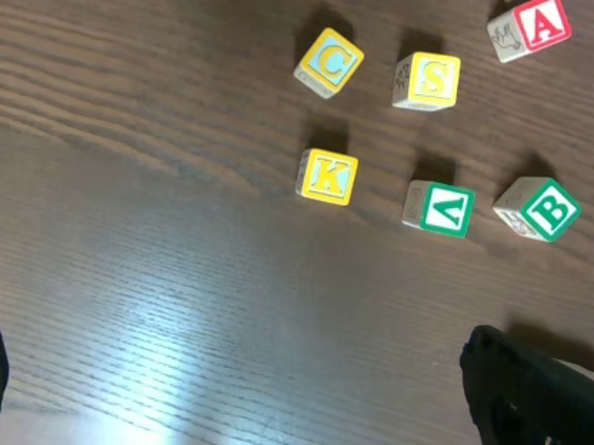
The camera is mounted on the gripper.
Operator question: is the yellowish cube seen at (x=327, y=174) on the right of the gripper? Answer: yep
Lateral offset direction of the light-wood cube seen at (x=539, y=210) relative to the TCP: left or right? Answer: right
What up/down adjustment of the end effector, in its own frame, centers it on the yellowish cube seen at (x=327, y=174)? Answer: down: 46 millimeters
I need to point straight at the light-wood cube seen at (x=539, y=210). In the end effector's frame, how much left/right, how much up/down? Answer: right: 192 millimeters, down: 66 millimeters
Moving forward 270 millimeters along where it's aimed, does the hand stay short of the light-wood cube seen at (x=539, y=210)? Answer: nope
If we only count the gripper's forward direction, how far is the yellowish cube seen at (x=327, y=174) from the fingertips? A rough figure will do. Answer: roughly 190 millimeters
